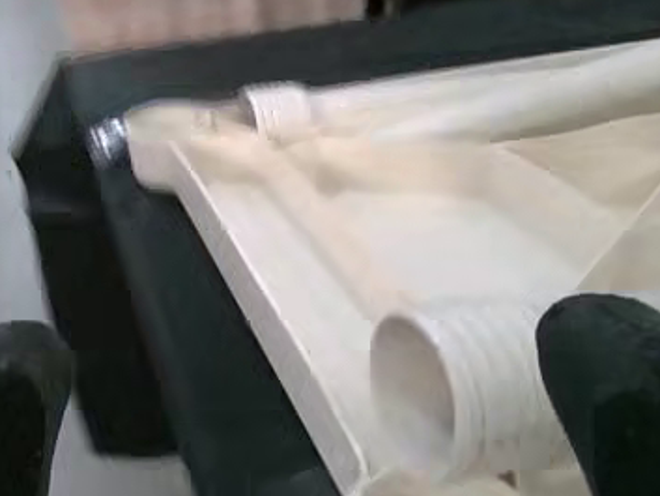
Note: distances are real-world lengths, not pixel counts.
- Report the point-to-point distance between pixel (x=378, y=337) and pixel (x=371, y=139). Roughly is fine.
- 243 millimeters.
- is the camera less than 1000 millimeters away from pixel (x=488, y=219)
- Yes.
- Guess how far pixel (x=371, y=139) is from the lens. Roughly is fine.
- 447 millimeters.
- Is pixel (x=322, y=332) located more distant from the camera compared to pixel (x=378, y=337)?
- Yes.
